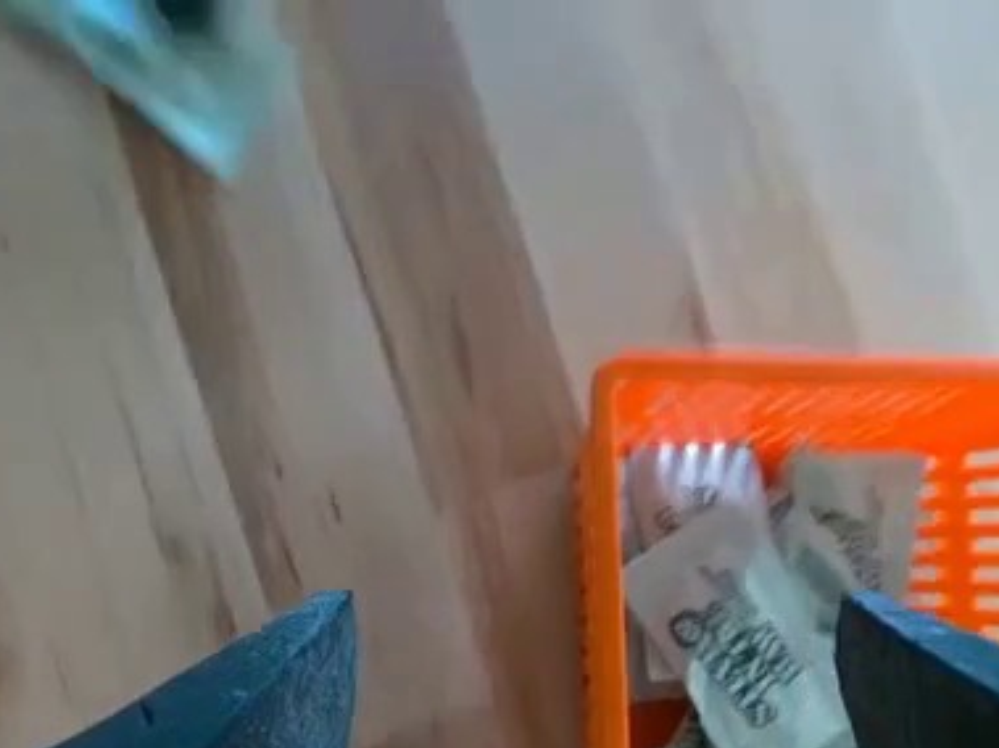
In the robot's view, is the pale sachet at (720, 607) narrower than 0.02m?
No.
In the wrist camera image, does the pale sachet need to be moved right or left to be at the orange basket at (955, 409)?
Right.
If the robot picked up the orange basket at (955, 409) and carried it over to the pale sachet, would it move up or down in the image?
Down.
